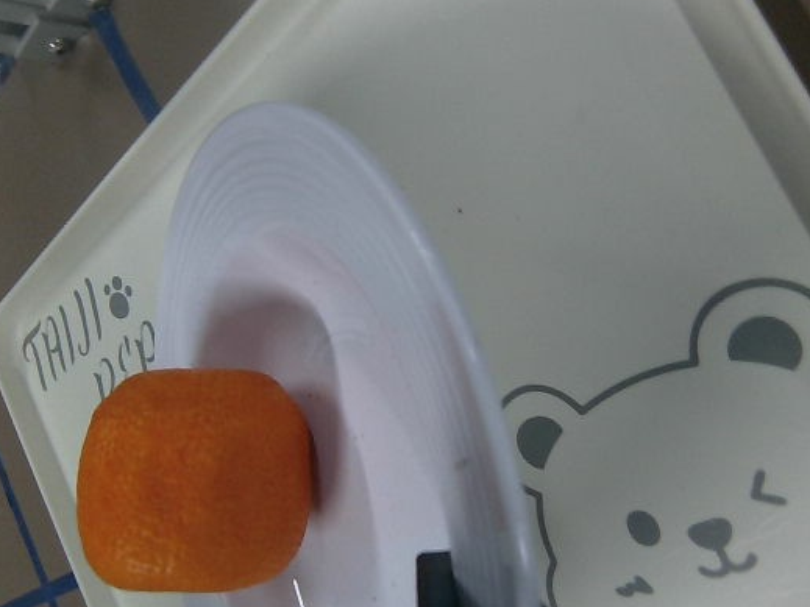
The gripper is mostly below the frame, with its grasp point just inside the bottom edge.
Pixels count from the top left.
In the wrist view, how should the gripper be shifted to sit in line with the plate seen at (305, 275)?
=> 43 mm to the left; 70 mm up
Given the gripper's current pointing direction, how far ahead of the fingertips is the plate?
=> approx. 47 mm
